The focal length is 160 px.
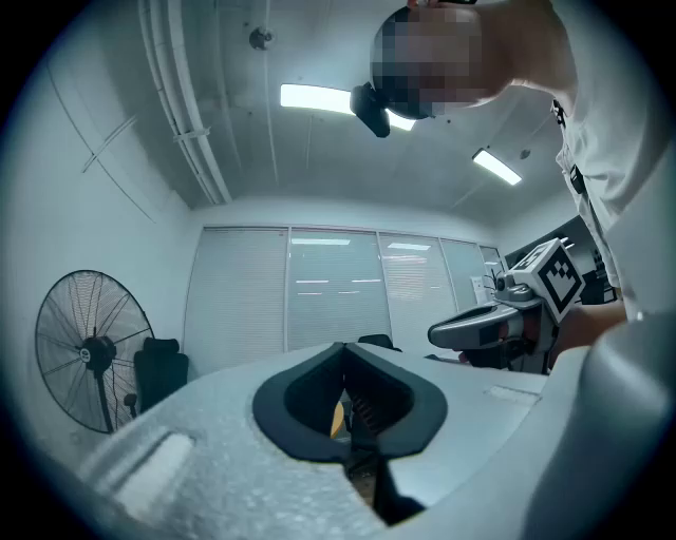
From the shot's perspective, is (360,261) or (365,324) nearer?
(365,324)

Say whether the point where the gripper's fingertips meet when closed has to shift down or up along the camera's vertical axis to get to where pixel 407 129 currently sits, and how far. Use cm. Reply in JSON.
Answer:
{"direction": "up", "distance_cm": 150.6}

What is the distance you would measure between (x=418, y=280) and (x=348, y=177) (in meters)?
1.783

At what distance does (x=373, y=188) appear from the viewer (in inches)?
88.96

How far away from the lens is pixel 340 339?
58.87 inches

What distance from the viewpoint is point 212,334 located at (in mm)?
1238

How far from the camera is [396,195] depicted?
2.323 metres

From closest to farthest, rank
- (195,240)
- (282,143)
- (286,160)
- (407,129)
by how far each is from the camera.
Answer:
(407,129)
(195,240)
(282,143)
(286,160)

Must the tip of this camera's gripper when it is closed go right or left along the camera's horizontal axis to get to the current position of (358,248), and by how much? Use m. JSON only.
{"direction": "right", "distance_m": 0.223}

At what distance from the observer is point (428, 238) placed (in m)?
2.196

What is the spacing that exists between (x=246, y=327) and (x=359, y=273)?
1292 mm

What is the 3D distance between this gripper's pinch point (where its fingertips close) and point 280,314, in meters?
1.521

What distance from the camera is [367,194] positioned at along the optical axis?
2181 millimetres

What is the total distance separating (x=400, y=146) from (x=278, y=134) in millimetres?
1671

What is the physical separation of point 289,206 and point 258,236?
55.2cm

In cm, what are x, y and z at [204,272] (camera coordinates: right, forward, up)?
(-143.6, 140.7, -5.4)

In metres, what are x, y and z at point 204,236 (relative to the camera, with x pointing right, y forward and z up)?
(-1.573, 1.525, 0.362)

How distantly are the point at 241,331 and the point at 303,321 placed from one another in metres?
0.614

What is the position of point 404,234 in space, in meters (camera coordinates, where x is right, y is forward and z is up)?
(0.901, 2.103, 0.460)

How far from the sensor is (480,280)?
2198 millimetres

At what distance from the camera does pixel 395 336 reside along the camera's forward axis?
160.6 centimetres

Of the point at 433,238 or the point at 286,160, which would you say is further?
the point at 433,238

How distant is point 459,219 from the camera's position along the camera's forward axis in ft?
8.431

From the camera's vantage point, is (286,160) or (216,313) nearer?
(216,313)

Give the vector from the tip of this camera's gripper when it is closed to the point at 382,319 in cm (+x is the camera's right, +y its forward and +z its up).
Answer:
(46.6, 154.0, -50.5)

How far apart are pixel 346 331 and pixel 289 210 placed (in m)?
1.546

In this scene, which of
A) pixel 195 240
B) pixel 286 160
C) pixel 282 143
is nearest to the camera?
pixel 195 240
